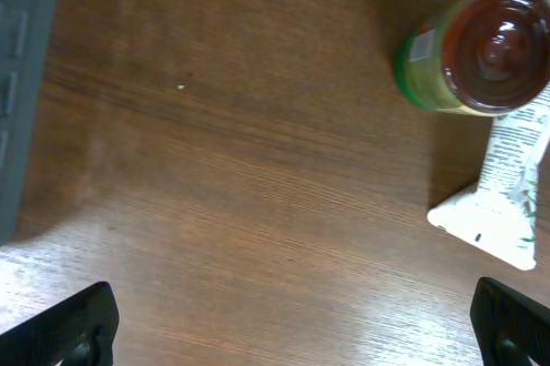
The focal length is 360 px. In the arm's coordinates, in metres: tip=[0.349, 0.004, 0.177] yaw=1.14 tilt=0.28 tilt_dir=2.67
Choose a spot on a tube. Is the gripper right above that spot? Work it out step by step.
Tube: at (487, 215)
Going straight down, the gripper lands at: (292, 174)
Error right in the image ≈ 0.133 m
Error up in the image ≈ -0.019 m
Image right, in the arm's axes = (cos(yaw), sin(yaw)) = (cos(1.14), sin(1.14)) = (0.418, 0.909)
Image up, in the arm's axes = (-sin(yaw), cos(yaw)) = (-0.909, 0.418)
Move = error right × image right + error up × image up = 0.133 × (0.418, 0.909) + (-0.019) × (-0.909, 0.418) = (0.073, 0.113) m
New position = tip + move = (0.349, 0.004) + (0.073, 0.113) = (0.422, 0.117) m
Length of the move = √(0.073² + 0.113²) = 0.135 m
Lined up (within 0.02 m)? 0.135 ≥ 0.02, so no
